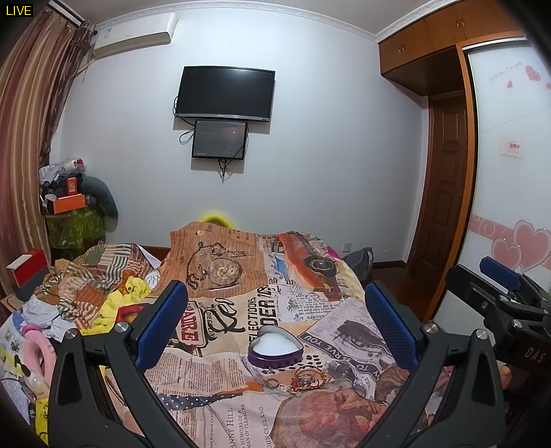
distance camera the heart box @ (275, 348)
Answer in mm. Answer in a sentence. That's 344 millimeters.
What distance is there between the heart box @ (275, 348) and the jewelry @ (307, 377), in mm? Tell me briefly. approx 84 millimeters
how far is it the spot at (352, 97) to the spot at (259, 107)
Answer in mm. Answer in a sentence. It's about 868 millimeters.
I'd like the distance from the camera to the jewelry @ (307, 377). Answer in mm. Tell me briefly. Depth: 285 millimeters.
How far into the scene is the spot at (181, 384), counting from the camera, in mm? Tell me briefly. Close to 245 millimeters.
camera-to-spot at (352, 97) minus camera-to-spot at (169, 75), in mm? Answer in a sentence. The spot at (352, 97) sits 332 millimeters further back.
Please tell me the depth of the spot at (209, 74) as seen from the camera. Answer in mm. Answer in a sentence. I'd say 1270 millimeters.
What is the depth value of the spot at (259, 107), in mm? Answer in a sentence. The spot at (259, 107) sits about 1427 millimeters away.
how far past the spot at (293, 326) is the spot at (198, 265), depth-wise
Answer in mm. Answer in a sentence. It's 299 millimeters farther away.
